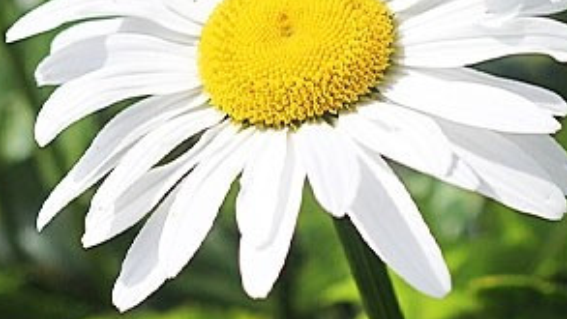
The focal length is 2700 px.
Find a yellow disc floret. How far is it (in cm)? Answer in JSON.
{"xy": [295, 47], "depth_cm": 33.0}
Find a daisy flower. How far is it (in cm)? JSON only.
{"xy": [304, 68], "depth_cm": 32.9}
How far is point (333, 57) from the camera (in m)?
0.331
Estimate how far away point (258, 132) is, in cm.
32.9
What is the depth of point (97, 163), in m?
0.334
